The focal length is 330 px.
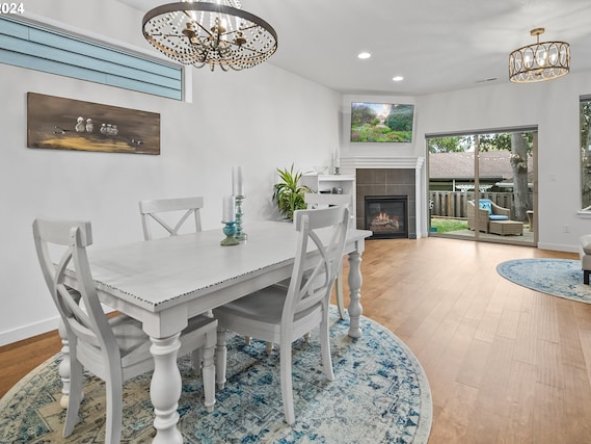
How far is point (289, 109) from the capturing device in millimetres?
4813

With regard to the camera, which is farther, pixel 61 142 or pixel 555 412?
pixel 61 142

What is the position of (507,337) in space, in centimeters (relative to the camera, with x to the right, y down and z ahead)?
(150, 82, 231)

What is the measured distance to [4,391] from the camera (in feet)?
6.05

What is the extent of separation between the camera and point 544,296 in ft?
10.0

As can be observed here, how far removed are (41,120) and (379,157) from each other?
5.07 metres

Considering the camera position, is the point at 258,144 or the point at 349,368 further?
the point at 258,144

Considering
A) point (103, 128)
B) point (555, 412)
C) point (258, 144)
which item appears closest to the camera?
point (555, 412)

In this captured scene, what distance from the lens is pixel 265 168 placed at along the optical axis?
443 centimetres

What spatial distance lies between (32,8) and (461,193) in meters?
6.57

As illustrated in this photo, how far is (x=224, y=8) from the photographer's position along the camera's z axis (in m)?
1.57

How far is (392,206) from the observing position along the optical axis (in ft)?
20.9

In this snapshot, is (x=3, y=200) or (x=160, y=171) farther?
(x=160, y=171)

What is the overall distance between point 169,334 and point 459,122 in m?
6.19

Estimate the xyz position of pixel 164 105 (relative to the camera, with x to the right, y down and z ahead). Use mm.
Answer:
(-1232, -1101, 3217)

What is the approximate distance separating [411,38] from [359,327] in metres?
3.18

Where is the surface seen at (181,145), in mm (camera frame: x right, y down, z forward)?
(-1134, -767, 3386)

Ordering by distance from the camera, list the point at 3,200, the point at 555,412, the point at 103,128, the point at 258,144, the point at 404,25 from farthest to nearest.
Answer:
the point at 258,144
the point at 404,25
the point at 103,128
the point at 3,200
the point at 555,412

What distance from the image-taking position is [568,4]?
2.87 m

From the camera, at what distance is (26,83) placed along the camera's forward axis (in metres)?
2.42

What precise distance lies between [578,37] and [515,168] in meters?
2.52

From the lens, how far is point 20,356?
7.36 feet

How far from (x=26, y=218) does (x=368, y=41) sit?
3.65 metres
